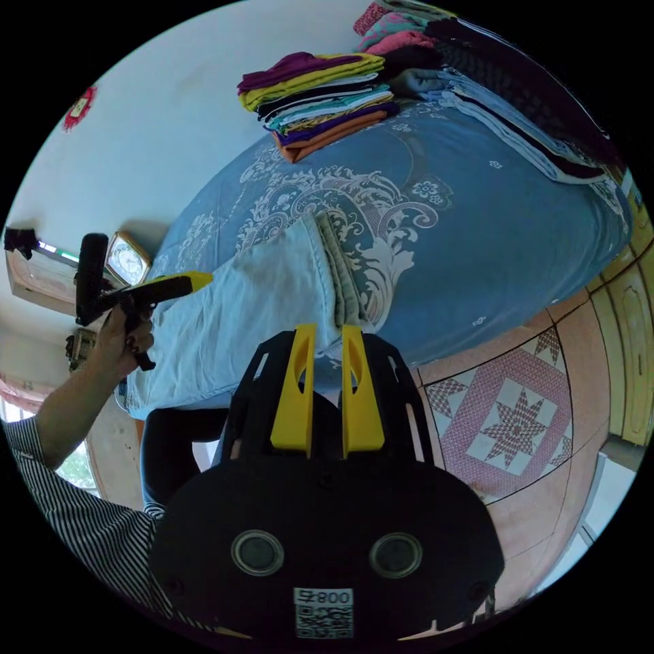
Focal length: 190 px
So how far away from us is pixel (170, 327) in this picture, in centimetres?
70.9 centimetres

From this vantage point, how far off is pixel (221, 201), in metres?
0.807 metres

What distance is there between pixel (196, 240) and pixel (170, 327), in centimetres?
49.5 centimetres

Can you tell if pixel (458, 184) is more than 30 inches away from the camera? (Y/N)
N

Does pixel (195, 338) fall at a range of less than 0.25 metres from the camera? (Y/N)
N

